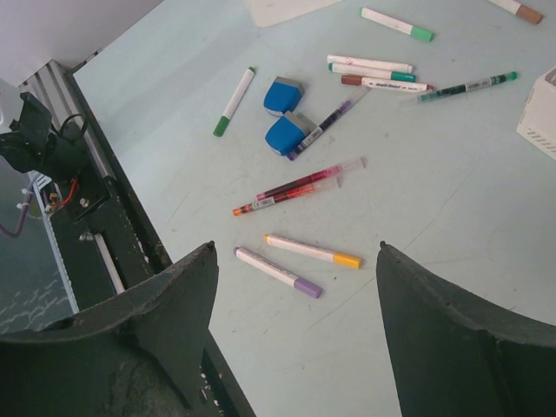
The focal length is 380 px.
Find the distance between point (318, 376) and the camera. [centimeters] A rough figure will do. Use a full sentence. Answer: Point (318, 376) lies at roughly 39 cm from the camera.
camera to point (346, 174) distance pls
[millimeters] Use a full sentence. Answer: The range from the camera to point (346, 174) is 467 mm.
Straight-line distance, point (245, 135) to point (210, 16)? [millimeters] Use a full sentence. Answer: Taking depth into account, point (245, 135) and point (210, 16) are 281 mm apart.
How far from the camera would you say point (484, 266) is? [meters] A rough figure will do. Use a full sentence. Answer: Measured from the camera, point (484, 266) is 0.37 m away.
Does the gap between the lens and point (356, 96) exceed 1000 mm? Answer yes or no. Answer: no
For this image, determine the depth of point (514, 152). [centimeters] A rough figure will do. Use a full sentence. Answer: Along the camera's viewing axis, point (514, 152) is 40 cm out.
